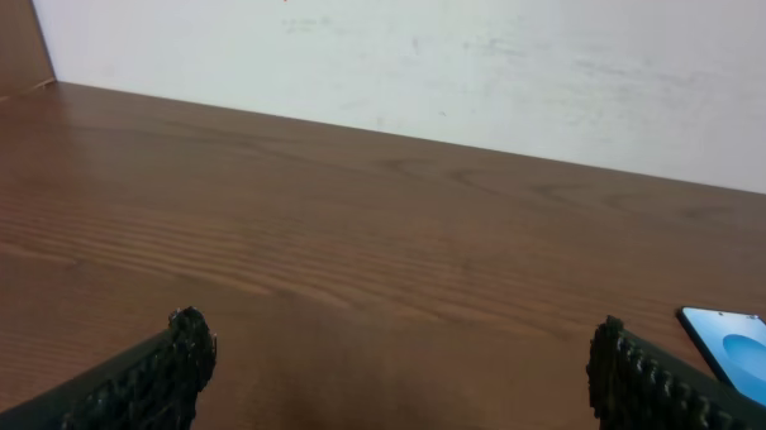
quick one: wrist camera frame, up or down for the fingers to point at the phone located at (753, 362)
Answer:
down
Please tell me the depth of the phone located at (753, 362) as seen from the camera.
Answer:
32 cm
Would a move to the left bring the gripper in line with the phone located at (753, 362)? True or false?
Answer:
false
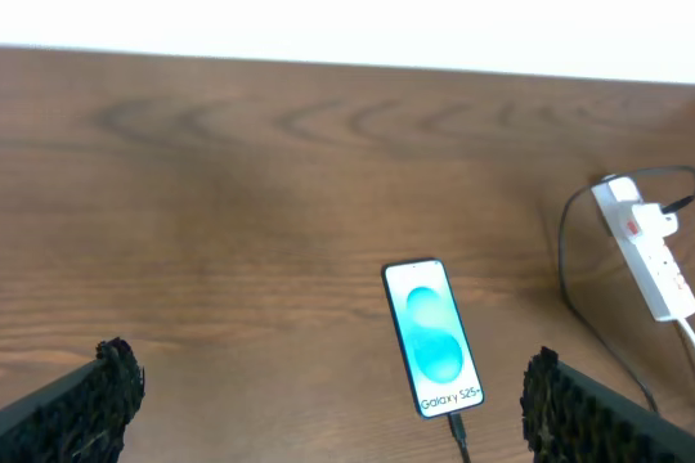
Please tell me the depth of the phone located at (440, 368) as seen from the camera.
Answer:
43 cm
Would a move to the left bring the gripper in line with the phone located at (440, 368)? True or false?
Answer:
false
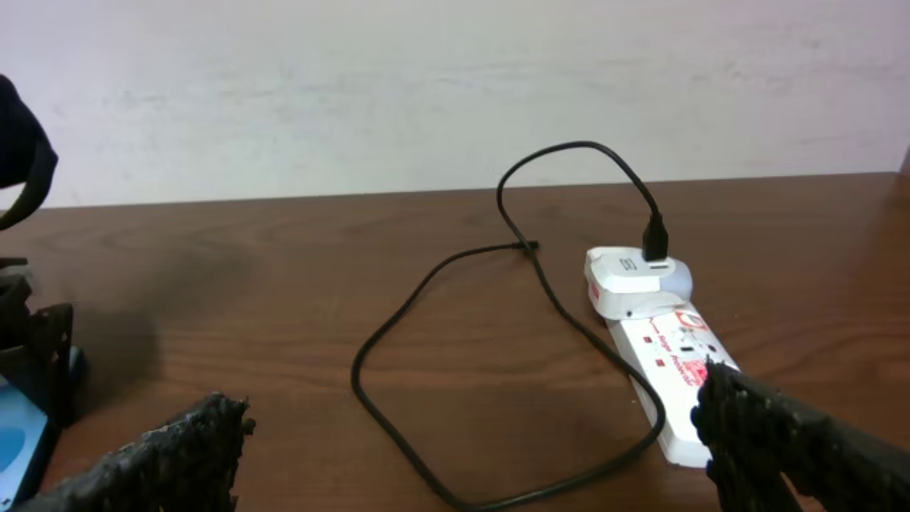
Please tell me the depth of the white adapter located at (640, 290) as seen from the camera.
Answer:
32 cm
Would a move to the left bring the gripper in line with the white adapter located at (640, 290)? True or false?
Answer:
false
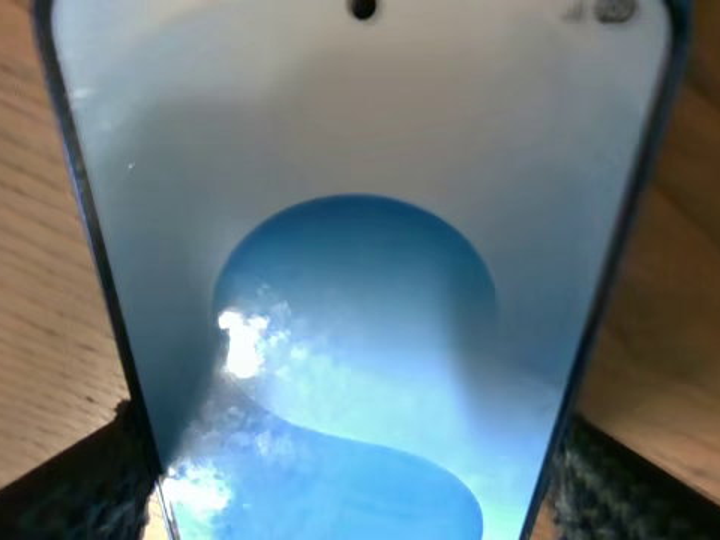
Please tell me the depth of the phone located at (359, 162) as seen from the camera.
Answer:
7 cm
